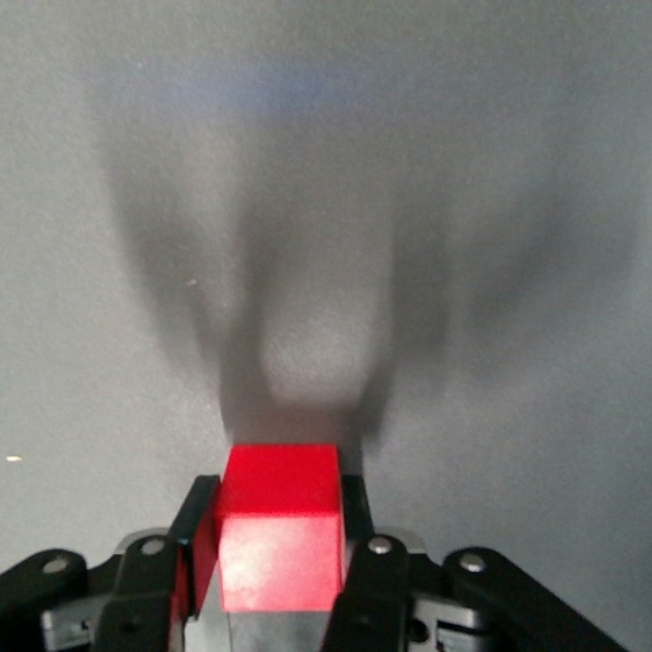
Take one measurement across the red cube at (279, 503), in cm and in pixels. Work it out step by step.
True size ≈ 4.6 cm
Edge pixels: (278, 444), (281, 610)
Size in pixels = √((281 − 278)² + (610 − 444)²) = 166 px
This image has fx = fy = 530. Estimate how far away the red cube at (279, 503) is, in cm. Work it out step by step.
Depth = focal length × true size ÷ size in pixels = 530 × 4.6 ÷ 166 = 14.7 cm
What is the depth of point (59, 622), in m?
0.10
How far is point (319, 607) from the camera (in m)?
0.14
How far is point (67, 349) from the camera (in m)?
0.16
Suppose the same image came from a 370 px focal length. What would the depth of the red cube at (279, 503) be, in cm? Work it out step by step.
Depth = focal length × true size ÷ size in pixels = 370 × 4.6 ÷ 166 = 10.3 cm
